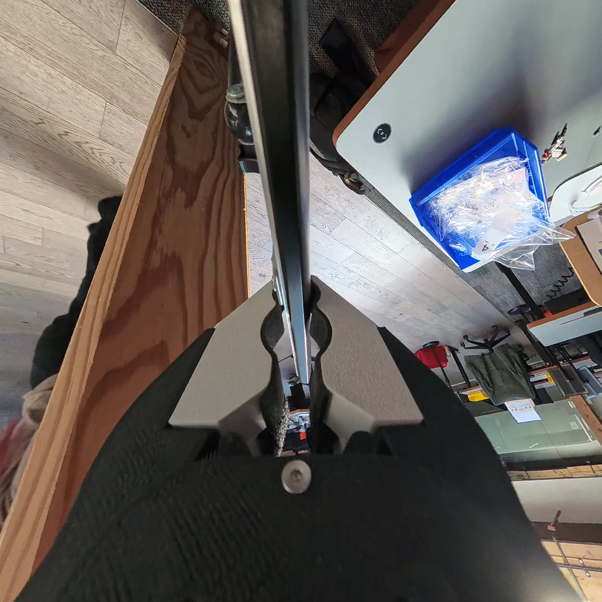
### Find the depth of the spot at (344, 336). In metres, please. Roughly is fine.
0.09 m or so.

### Estimate the real-world distance between the spot at (364, 213) and the spot at (284, 308). In metres, please. Roughly is fine.
roughly 1.59 m

### Please determine whether the spot at (284, 308) is closer to the camera than the spot at (367, 164).
yes

### distance camera the spot at (178, 109)
In metres, please. Roughly is fine.
It's about 0.45 m away.

### How far from the camera would you say the spot at (364, 213) is (metres)? Roughly is fine.
1.56 m or so.

